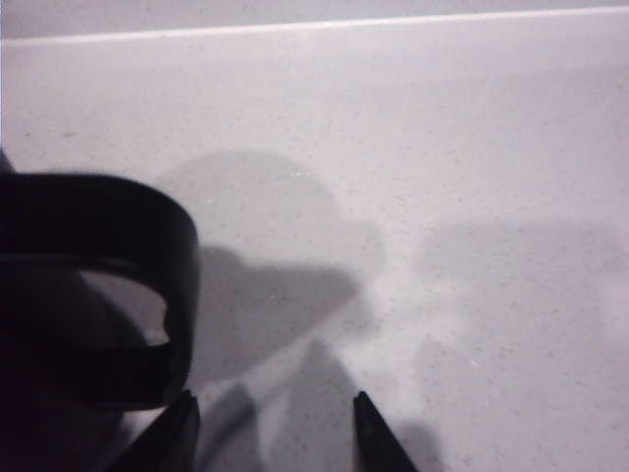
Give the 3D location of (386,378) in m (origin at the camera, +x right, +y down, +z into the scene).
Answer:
(0.024, 0.051, 0.160)

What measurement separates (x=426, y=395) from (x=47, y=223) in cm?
13.2

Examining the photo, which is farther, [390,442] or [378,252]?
[378,252]

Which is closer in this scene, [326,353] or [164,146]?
[326,353]

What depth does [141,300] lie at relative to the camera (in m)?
0.170

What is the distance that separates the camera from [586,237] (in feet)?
0.680

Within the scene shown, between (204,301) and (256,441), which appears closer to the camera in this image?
(256,441)

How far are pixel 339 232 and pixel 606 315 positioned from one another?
114mm

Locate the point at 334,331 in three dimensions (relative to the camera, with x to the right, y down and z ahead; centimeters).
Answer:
(0.5, 3.7, 16.9)

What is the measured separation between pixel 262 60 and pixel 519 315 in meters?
0.201

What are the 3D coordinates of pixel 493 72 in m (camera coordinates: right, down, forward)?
(0.110, -0.103, 0.284)

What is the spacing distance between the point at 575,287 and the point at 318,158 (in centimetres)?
12.9

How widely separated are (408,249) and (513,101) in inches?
5.34

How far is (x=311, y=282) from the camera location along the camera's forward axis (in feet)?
0.593

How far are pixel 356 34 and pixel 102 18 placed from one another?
0.155 m

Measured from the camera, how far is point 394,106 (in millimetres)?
255

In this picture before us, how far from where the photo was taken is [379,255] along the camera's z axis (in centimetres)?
19.2

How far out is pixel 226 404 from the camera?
15.0cm

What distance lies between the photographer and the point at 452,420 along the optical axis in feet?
0.500

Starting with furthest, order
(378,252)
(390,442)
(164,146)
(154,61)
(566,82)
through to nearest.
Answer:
(566,82)
(154,61)
(164,146)
(378,252)
(390,442)

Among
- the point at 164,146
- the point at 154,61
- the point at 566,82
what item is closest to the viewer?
the point at 164,146

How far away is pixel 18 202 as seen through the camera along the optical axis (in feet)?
0.222

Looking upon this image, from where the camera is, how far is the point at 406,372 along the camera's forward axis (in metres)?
0.161
